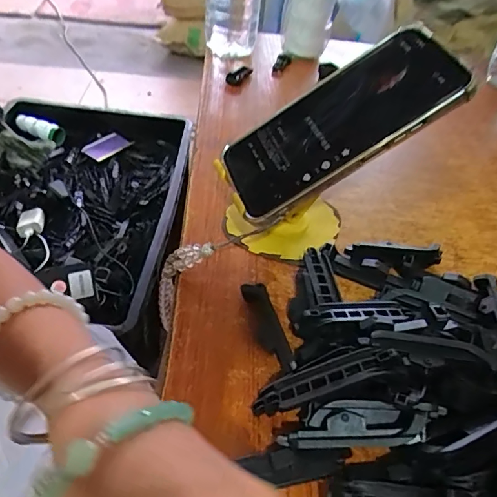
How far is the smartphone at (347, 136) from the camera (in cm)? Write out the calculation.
Edge pixels: (234, 190), (451, 53)
True size across the line of sight ≈ 17.9 cm
Size in pixels = √((451 - 234)² + (190 - 53)²) = 257 px
Focal length ≈ 460 px
Depth = focal length · true size / size in pixels = 460 · 17.9 / 257 = 32.0 cm
